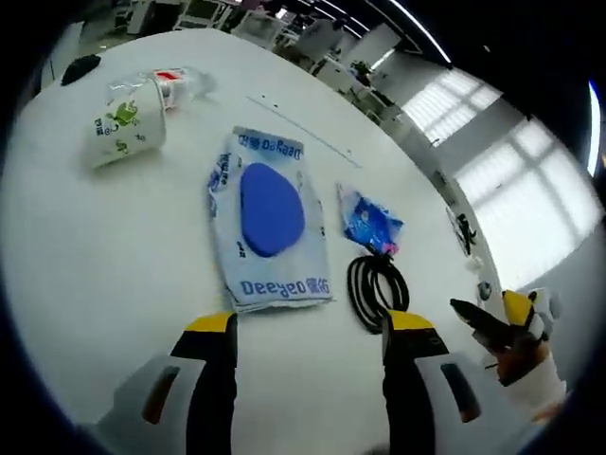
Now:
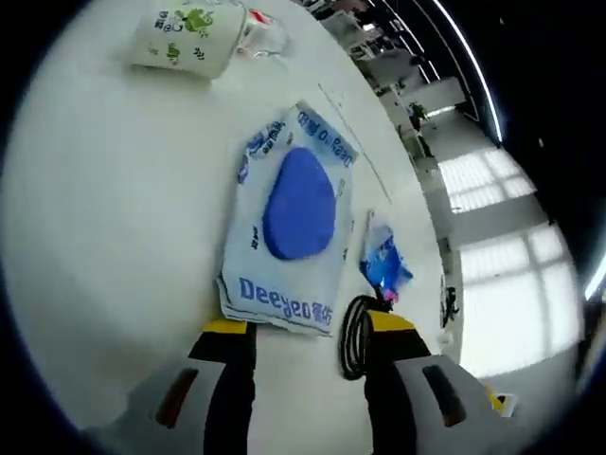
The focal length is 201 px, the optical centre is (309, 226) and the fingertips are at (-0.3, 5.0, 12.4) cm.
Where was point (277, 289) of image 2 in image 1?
[271, 279]
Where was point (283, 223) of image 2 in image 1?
[259, 229]
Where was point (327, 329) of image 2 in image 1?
[328, 296]
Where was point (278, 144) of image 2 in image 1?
[232, 171]
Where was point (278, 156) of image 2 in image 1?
[236, 181]
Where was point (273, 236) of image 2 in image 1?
[255, 243]
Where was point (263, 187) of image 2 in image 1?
[233, 210]
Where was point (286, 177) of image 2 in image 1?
[247, 194]
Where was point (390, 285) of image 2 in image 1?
[386, 239]
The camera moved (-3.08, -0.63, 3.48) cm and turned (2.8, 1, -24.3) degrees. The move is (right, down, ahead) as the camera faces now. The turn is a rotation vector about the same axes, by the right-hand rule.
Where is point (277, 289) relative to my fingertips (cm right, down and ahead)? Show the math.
Same point in image 1: (271, 279)
Lens distortion: small
Corrected for the turn = (271, 279) rotated by (-2.8, -1, 24.3) degrees = (246, 268)
Disparity in x = 246 − 277 = -31 px
Pixels from centre = 246 − 309 = -63 px
Depth = (focal length × move right − pixels from centre × move ahead) / disparity = (201 × (-3.08) − (-63) × 3.48) / (-31) = (-619.08 − (-219.24)) / (-31) = -399.84 / (-31) = 12.9 cm
Right of the camera ≈ -2.2 cm
Down from the camera ≈ 4.3 cm
Offset = (right, down, depth) − fingertips = (-2.2, 4.3, 12.9) − (-0.3, 5.0, 12.4) = (-1.9, -0.7, 0.5) cm
Would closing now pinch that exact spot? yes
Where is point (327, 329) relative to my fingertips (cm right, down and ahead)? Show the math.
Same point in image 1: (328, 296)
Lens distortion: small
Corrected for the turn = (328, 296) rotated by (-2.8, -1, 24.3) degrees = (292, 308)
Disparity in x = 292 − 327 = -35 px
Pixels from centre = 292 − 309 = -17 px
Depth = (focal length × move right − pixels from centre × move ahead) / disparity = (201 × (-3.08) − (-17) × 3.48) / (-35) = (-619.08 − (-59.16)) / (-35) = -559.92 / (-35) = 16.0 cm
Right of the camera ≈ 1.5 cm
Down from the camera ≈ 9.1 cm
Offset = (right, down, depth) − fingertips = (1.5, 9.1, 16.0) − (-0.3, 5.0, 12.4) = (1.8, 4.1, 3.6) cm
Would closing now pinch that exact spot? no
